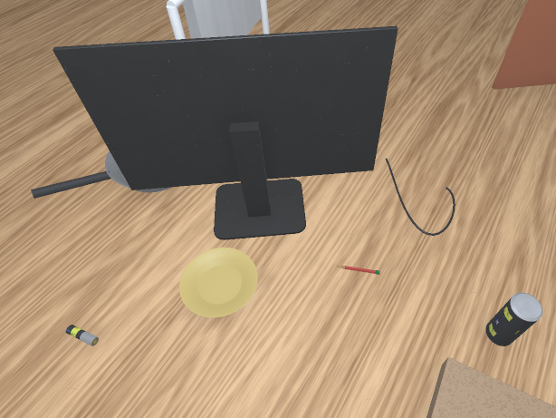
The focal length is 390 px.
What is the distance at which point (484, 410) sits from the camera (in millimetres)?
632

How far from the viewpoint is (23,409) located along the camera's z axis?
749mm

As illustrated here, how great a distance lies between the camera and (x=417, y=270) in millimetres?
851

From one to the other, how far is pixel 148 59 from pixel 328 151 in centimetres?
38.5

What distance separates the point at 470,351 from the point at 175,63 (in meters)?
0.751

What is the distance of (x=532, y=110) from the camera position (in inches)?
45.11

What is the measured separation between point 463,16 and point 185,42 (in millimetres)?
1334

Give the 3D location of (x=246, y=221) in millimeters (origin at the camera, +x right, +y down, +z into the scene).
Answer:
(-74, 30, 955)

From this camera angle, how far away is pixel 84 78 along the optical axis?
2.233 ft

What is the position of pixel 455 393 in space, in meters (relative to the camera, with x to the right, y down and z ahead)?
(0.304, 0.315, 0.651)

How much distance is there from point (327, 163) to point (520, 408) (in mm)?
575

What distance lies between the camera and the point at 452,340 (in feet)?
2.470

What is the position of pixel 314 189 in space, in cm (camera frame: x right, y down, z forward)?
(9.6, -5.0, 101.4)

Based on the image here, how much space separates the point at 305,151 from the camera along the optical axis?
835 millimetres

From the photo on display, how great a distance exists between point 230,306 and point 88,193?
51.6 centimetres

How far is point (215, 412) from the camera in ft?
2.348

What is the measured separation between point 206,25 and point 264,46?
413mm

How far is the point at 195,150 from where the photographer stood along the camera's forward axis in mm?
818
